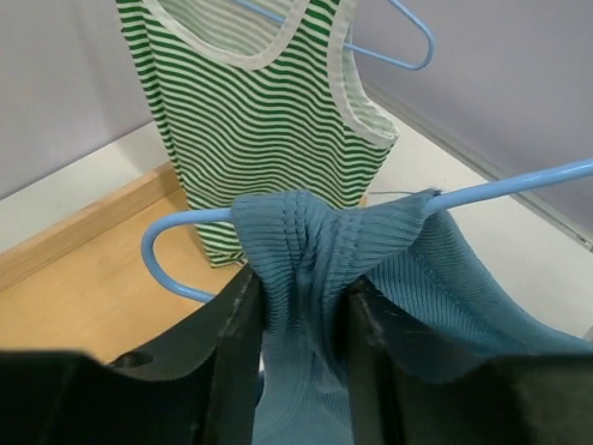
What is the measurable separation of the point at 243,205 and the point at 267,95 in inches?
13.01

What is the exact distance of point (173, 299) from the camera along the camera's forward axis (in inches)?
24.04

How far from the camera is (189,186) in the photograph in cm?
58.7

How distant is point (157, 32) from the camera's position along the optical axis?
1.533ft

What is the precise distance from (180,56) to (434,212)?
41.5 centimetres

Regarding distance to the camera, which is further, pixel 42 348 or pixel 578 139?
pixel 578 139

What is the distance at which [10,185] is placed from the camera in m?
0.71

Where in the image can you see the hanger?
(550,173)

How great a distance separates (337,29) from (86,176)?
1.757ft

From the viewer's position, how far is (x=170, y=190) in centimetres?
70.7

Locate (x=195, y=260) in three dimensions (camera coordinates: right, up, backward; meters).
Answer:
(-0.137, -0.052, -0.646)

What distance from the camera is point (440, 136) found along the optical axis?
0.83 m

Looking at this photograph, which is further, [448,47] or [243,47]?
[448,47]

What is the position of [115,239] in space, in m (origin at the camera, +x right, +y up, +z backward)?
(-0.254, -0.023, -0.664)

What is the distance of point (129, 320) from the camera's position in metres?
0.59

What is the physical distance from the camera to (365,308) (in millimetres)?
103

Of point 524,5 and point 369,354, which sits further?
point 524,5

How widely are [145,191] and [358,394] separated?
2.052 feet
